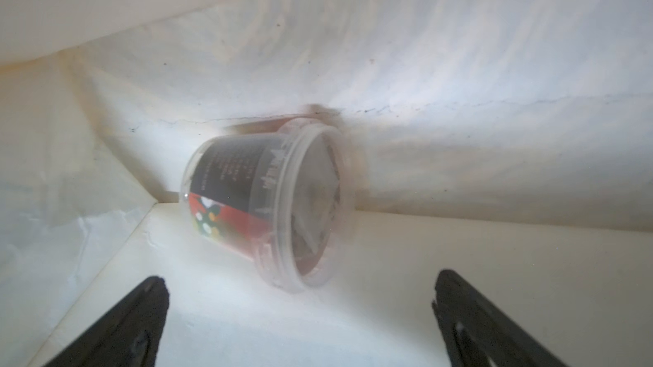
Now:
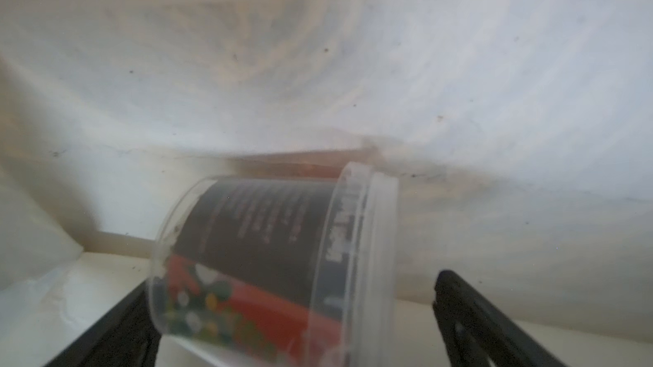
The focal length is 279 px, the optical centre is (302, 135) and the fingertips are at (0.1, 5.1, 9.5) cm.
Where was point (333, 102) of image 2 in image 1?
[294, 62]
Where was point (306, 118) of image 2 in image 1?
[279, 78]
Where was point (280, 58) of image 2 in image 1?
[251, 37]
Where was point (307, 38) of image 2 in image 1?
[263, 19]
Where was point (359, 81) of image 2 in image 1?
[306, 43]
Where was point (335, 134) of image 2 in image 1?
[302, 87]
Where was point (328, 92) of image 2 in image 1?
[288, 55]
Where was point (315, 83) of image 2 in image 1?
[278, 50]
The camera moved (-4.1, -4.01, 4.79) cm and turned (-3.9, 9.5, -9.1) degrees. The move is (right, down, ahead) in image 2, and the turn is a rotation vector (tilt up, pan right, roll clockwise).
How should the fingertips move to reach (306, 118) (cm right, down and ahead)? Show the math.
In image 1: (279, 78)
Lens distortion: small
Corrected for the turn = (279, 78) rotated by (3.9, -9.5, 9.1) degrees = (242, 49)
Shift in y = 49 - 118 = -69 px
Pixels from centre = 49 - 135 = -86 px
Depth = (focal length * move down - pixels from centre * move ahead) / shift = (279 * (-4.01) - (-86) * 4.79) / (-69) = (-1118.79 - (-411.94)) / (-69) = -706.85 / (-69) = 10.2 cm
Right of the camera = (x - centre x) * depth / focal length = (306 - 302) * 10.2 / 279 = 0.1 cm
Down from the camera = (y - centre y) * depth / focal length = (118 - 135) * 10.2 / 279 = -0.6 cm
From the fingertips = (right, down, depth) - fingertips = (0.1, -0.6, 10.2) - (0.1, 5.1, 9.5) = (0.0, -5.7, 0.7) cm
Between the fingers? no
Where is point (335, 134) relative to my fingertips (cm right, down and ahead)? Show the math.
In image 1: (302, 87)
Lens distortion: small
Corrected for the turn = (302, 87) rotated by (3.9, -9.5, 9.1) degrees = (265, 63)
Shift in y = 63 - 134 = -71 px
Pixels from centre = 63 - 135 = -72 px
Depth = (focal length * move down - pixels from centre * move ahead) / shift = (279 * (-4.01) - (-72) * 4.79) / (-71) = (-1118.79 - (-344.88)) / (-71) = -773.91 / (-71) = 10.9 cm
Right of the camera = (x - centre x) * depth / focal length = (335 - 302) * 10.9 / 279 = 1.3 cm
Down from the camera = (y - centre y) * depth / focal length = (134 - 135) * 10.9 / 279 = 0.0 cm
From the fingertips = (right, down, depth) - fingertips = (1.3, 0.0, 10.9) - (0.1, 5.1, 9.5) = (1.2, -5.1, 1.4) cm
Between the fingers? no
